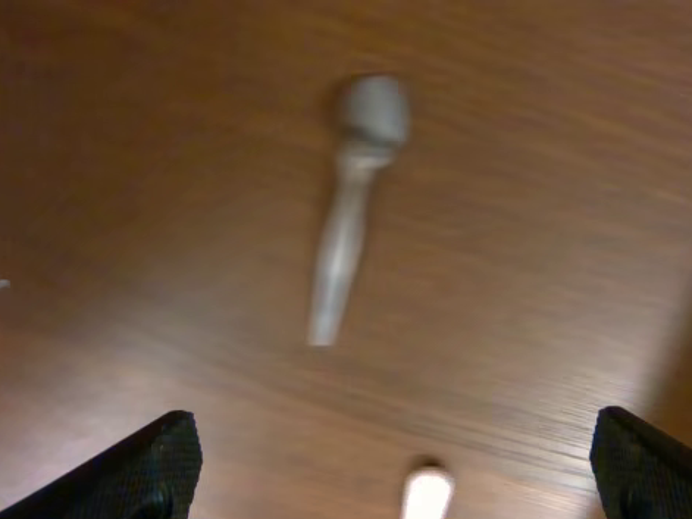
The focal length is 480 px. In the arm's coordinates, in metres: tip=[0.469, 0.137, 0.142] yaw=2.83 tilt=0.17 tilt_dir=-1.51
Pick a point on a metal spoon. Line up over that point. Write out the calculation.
Metal spoon: pixel (376, 103)
Spot straight below the gripper: (417, 246)
Gap right in the picture: about -0.020 m
Gap up in the picture: about 0.067 m
Picture right, in the arm's axes = (cos(yaw), sin(yaw)) = (cos(2.83), sin(2.83)) = (-0.952, 0.307)
Picture up, in the arm's axes = (-sin(yaw), cos(yaw)) = (-0.307, -0.952)
Move = gap right * picture right + gap up * picture up = -0.020 * (-0.952, 0.307) + 0.067 * (-0.307, -0.952) = (-0.002, -0.070) m
Target = tip + move = (0.469, 0.137) + (-0.002, -0.070) = (0.467, 0.067) m
Length of the move = sqrt((-0.002)^2 + (-0.070)^2) = 0.070 m
Lined up before the move (within 0.02 m)? 0.070 >= 0.02, so no
